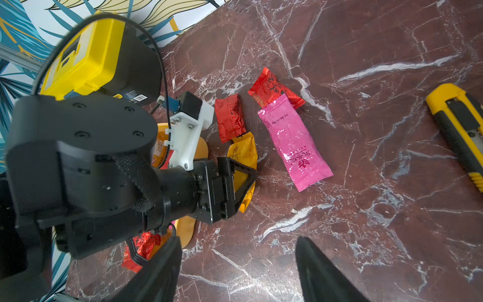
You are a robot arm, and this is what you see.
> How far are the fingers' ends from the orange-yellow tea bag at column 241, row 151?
around 0.186 meters
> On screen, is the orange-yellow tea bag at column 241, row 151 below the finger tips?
no
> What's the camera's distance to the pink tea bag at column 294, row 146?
around 0.254 meters
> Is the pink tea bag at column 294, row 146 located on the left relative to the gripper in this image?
no
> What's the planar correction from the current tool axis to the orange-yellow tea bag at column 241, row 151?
0.006 meters right; 0.039 meters down
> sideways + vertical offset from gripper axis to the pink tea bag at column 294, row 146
0.084 meters right; 0.023 meters down
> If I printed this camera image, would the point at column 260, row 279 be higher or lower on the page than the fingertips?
lower
